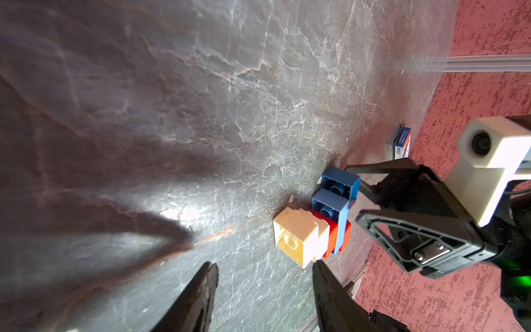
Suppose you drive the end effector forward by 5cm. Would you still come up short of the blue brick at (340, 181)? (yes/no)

Yes.

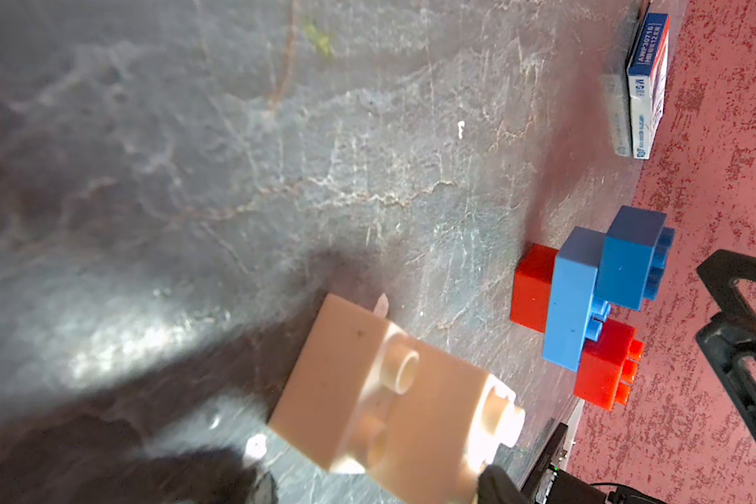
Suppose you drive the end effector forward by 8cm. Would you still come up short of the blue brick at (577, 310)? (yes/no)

Yes.

